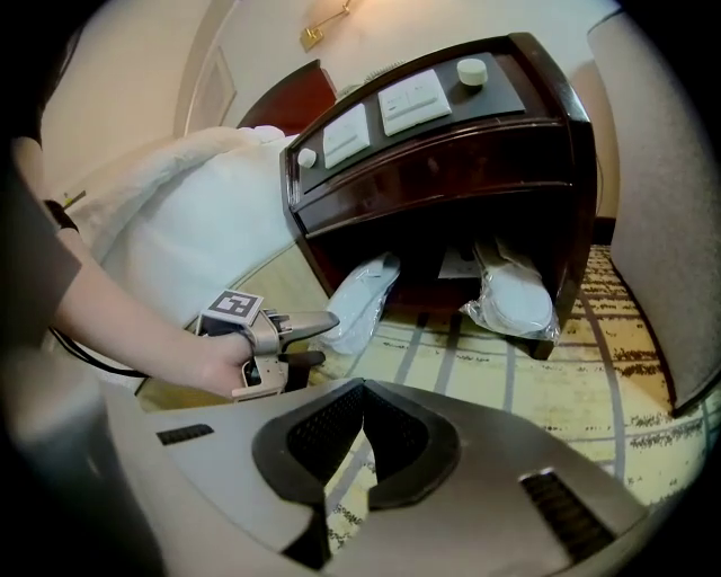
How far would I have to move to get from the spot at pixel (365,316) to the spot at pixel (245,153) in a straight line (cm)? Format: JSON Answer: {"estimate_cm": 45.6}
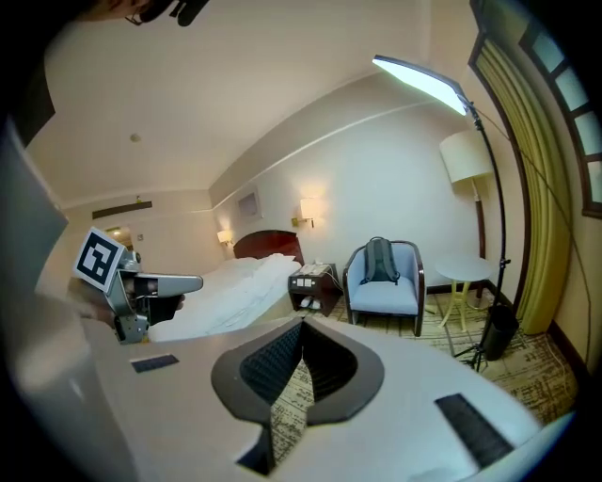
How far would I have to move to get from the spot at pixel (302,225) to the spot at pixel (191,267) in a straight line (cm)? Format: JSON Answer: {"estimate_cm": 300.0}
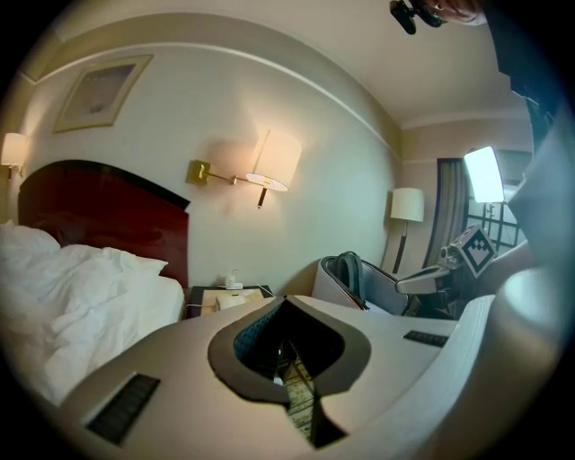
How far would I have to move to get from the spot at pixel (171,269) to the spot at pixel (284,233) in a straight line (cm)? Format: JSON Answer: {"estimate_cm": 76.0}
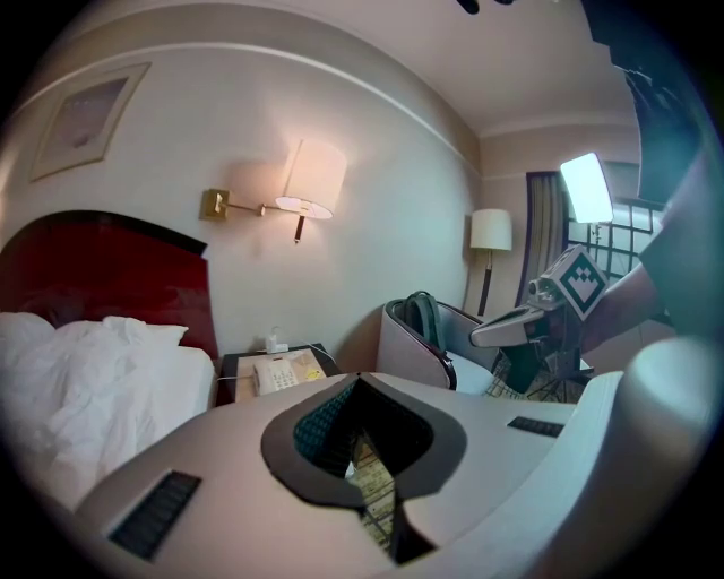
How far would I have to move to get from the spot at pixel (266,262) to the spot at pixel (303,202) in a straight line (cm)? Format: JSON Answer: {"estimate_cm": 32.1}
